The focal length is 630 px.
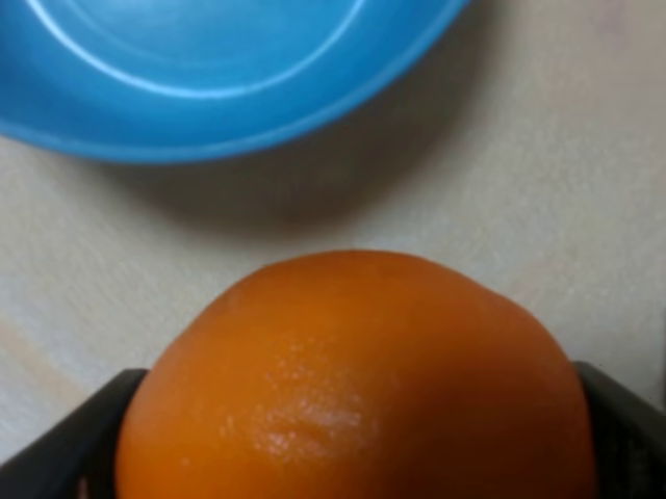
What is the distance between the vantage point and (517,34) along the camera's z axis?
152 millimetres

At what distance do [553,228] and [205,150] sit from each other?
97 millimetres

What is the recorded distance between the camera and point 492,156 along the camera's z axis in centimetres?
15.5

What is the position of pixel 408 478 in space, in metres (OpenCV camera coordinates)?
(0.008, 0.025, 0.069)

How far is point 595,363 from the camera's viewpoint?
16.4 cm

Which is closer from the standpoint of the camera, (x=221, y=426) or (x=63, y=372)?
(x=221, y=426)

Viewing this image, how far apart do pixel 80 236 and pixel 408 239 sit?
7.9cm

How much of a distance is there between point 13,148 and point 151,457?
101 mm

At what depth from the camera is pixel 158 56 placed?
0.481ft

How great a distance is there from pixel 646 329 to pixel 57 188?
150 mm

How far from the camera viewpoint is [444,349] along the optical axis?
0.252 ft

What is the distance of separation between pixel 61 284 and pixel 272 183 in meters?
0.056

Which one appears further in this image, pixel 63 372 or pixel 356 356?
pixel 63 372

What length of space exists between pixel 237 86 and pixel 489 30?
61 millimetres

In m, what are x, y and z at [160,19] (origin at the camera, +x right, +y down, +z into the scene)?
(-0.040, -0.053, 0.146)

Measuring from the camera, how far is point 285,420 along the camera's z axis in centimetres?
7.2

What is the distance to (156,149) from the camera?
98 mm

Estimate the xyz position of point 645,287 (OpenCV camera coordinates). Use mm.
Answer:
(79, 9, 162)

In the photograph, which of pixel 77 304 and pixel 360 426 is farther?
pixel 77 304

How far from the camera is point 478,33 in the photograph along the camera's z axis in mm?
151

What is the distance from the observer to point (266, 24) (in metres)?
0.147
